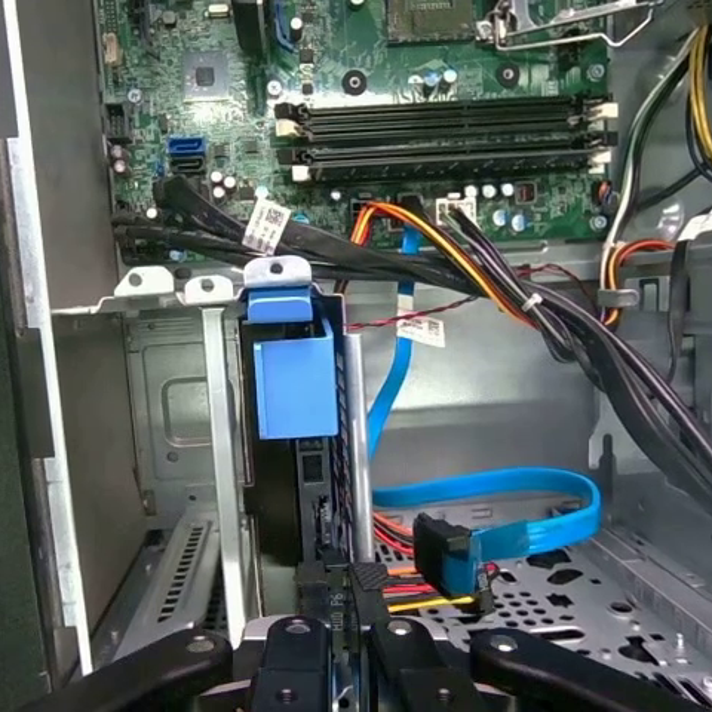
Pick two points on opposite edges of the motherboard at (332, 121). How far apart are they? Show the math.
Actual span ≈ 23.9 cm
Edges: (106, 121), (607, 121)
Span in pixels = 607 - 106 = 501 px
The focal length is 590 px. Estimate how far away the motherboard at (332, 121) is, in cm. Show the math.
Distance = focal length * actual span / span in pixels = 590 * 23.9 / 501 = 28.1 cm
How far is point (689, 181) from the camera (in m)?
0.300
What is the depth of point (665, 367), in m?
0.237
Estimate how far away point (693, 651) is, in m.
0.201
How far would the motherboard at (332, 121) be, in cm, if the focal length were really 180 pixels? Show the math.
Distance = focal length * actual span / span in pixels = 180 * 23.9 / 501 = 8.6 cm
